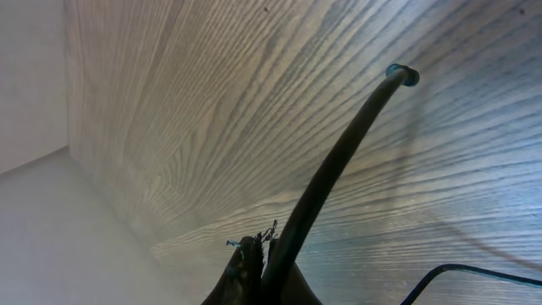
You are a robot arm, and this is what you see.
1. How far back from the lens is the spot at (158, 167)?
around 471 millimetres
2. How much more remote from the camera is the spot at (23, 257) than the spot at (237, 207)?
around 324 millimetres
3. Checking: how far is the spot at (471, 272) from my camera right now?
around 212 millimetres
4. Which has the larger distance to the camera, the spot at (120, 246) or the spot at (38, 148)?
the spot at (120, 246)
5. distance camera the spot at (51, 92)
around 535 millimetres
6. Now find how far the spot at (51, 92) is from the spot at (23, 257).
around 469 millimetres
